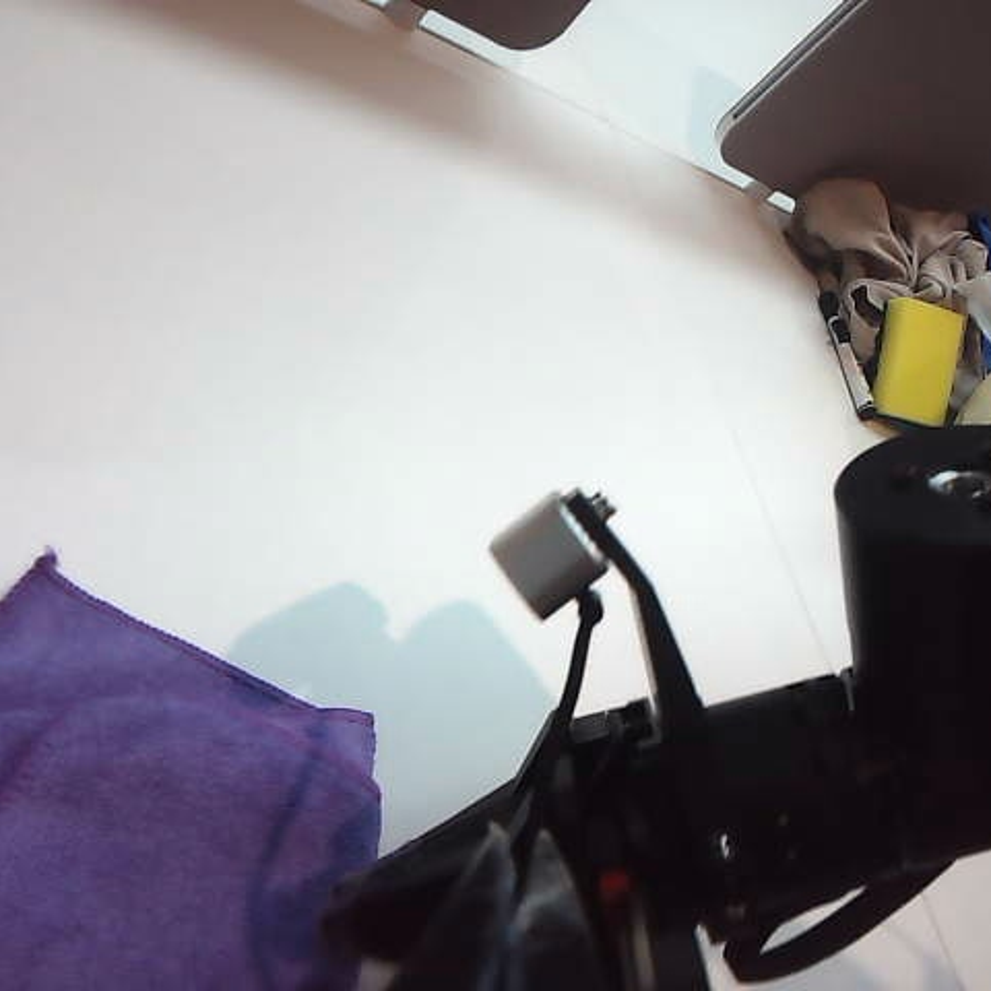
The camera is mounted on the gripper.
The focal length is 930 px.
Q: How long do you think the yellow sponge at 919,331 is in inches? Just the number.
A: 4.0
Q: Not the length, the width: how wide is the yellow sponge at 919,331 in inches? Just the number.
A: 2.8
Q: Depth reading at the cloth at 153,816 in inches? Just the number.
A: 11.3
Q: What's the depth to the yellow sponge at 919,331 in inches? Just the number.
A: 32.7
